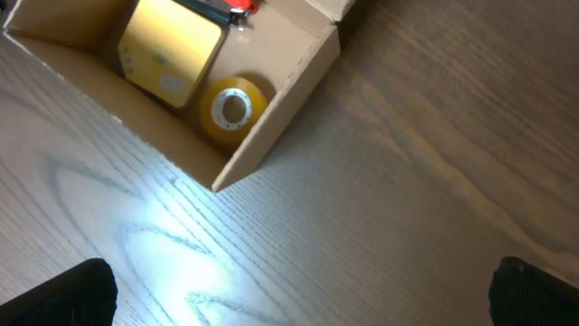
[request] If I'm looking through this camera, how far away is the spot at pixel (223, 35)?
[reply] 33.9 centimetres
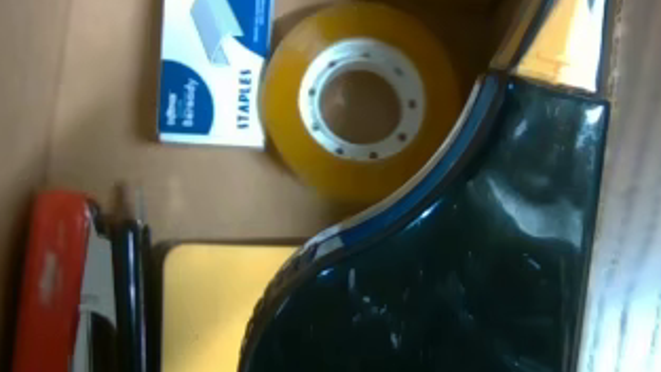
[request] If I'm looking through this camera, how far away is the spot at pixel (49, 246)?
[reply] 19.0 centimetres
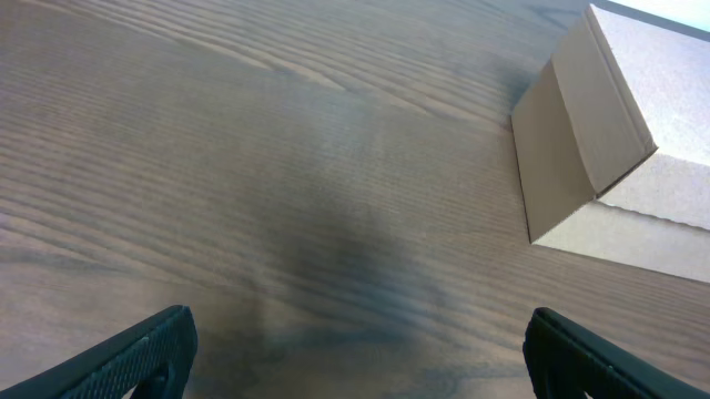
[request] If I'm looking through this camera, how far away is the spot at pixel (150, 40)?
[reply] 27.4 centimetres
